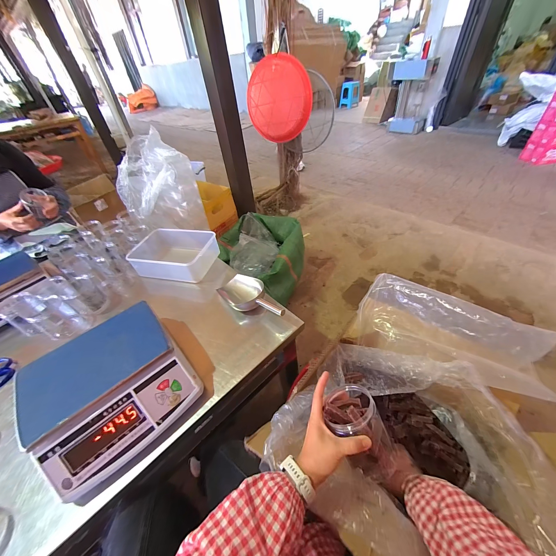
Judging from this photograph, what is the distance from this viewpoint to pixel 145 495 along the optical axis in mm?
432

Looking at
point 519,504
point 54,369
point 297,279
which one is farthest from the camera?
point 297,279

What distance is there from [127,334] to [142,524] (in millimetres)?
345

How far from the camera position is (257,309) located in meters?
0.69

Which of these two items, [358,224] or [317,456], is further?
[358,224]

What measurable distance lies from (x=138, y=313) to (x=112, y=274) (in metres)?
0.36

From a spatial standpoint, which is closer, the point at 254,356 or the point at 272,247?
the point at 254,356

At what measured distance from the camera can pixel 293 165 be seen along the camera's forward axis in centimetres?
210.3

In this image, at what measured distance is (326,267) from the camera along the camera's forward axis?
157.5 centimetres

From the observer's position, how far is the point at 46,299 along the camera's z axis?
67.9 cm

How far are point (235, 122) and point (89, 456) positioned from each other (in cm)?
138.3

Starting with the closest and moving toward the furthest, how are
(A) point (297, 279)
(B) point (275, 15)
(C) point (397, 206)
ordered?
(A) point (297, 279), (B) point (275, 15), (C) point (397, 206)

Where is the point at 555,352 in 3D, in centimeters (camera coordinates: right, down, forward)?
(129.1, 34.6, 108.8)

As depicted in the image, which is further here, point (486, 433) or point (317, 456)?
point (486, 433)

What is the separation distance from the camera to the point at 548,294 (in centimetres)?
123.9

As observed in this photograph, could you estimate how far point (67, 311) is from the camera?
69.5 cm

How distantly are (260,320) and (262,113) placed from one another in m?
1.71

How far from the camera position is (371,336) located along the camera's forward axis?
689 millimetres

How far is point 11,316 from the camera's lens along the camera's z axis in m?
0.65

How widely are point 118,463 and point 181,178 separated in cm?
102.2

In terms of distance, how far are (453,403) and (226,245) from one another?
1.16 meters

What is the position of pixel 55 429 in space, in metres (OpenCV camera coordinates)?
(-0.378, 0.258, 0.399)

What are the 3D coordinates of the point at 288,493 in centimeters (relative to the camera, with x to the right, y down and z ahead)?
(1.4, 28.6, 31.1)
